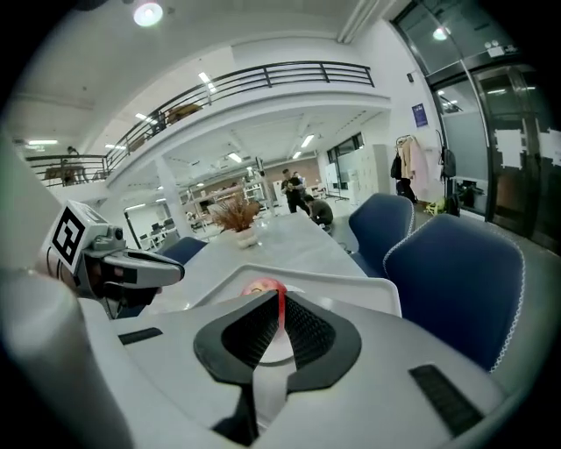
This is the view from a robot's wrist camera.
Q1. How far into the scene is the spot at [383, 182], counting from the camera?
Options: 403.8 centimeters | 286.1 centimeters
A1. 286.1 centimeters

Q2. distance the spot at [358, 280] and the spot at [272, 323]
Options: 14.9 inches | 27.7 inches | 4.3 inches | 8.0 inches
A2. 8.0 inches

